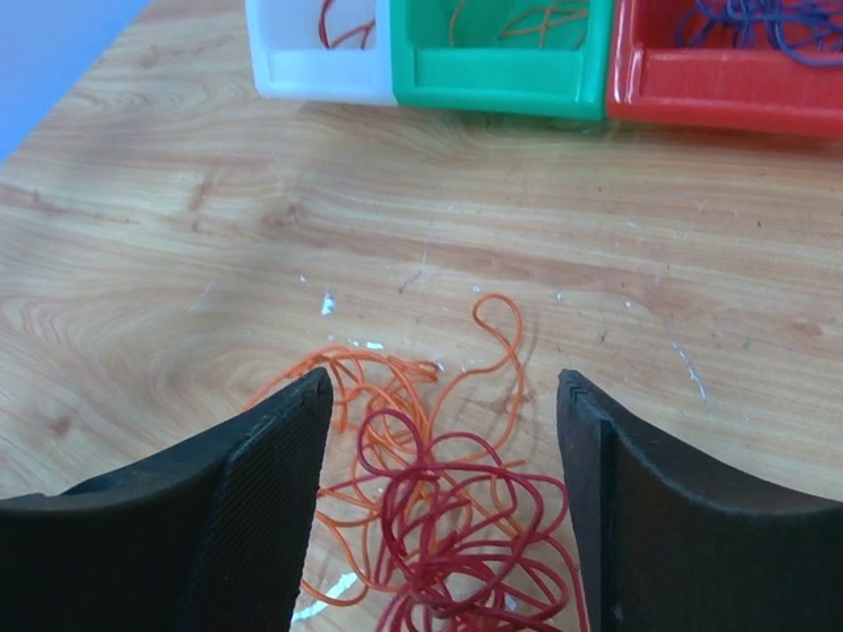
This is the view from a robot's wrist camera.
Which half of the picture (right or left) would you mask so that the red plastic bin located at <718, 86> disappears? Right.
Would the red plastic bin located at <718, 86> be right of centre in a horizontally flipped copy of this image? No.
